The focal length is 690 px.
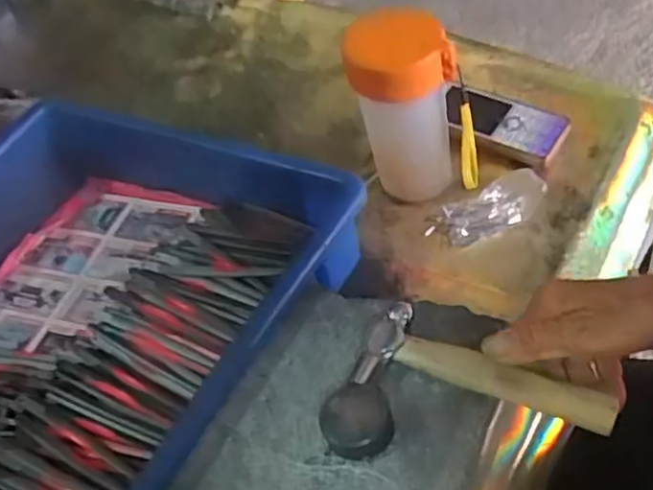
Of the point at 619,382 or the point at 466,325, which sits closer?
the point at 619,382

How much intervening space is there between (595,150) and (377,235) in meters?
0.200

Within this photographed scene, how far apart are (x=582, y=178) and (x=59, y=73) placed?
53.0 centimetres

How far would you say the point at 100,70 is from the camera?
78.9 centimetres

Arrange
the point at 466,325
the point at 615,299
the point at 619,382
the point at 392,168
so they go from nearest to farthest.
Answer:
the point at 615,299 → the point at 619,382 → the point at 466,325 → the point at 392,168

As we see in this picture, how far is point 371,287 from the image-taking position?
0.523m

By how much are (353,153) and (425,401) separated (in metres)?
0.282

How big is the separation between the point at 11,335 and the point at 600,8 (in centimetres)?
144.9

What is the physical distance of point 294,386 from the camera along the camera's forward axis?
41.8 cm

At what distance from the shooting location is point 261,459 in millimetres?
390

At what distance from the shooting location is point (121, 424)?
447 mm

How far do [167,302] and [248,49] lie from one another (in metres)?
0.338

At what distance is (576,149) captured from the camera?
22.37 inches

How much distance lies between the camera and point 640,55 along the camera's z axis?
4.844ft

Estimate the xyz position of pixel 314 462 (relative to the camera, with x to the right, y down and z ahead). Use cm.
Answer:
(-0.7, 12.0, 38.0)

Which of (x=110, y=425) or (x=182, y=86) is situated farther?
(x=182, y=86)

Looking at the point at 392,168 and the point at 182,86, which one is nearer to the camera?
the point at 392,168

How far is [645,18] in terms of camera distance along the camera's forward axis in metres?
1.551

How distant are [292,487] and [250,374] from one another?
0.268 ft

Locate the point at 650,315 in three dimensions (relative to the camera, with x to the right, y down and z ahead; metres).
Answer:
(0.163, 0.034, 0.325)

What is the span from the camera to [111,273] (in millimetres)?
582

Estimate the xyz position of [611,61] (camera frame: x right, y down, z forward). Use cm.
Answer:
(61.8, -39.9, 148.0)

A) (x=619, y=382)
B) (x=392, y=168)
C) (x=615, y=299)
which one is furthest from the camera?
(x=392, y=168)
